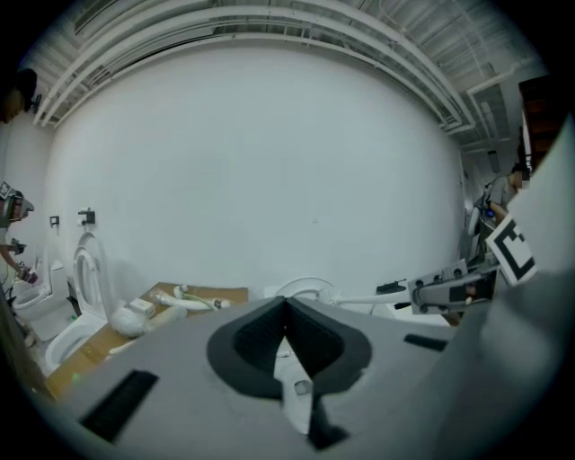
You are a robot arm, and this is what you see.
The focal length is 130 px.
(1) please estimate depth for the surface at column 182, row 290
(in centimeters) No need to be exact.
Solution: 58
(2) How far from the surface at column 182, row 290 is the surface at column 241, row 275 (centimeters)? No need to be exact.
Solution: 33
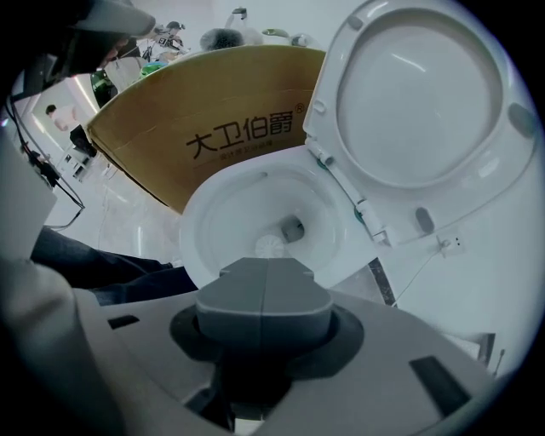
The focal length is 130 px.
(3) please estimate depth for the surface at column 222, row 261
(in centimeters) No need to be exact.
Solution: 32
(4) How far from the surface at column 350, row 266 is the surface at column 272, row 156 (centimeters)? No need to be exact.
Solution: 33
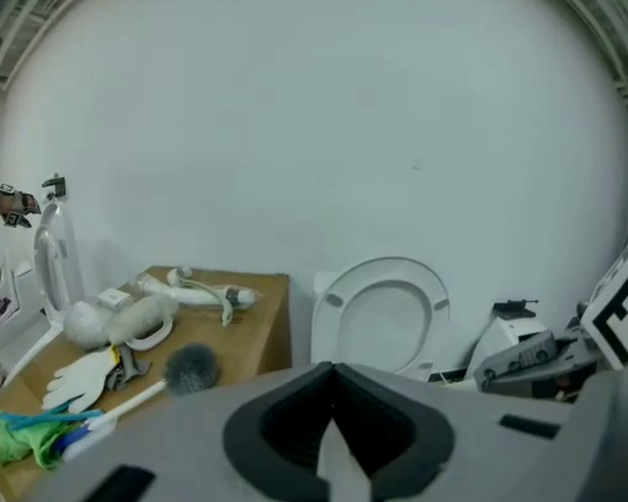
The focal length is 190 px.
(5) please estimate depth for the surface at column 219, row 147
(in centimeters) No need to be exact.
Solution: 54
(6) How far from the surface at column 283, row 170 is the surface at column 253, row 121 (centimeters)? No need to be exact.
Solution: 18
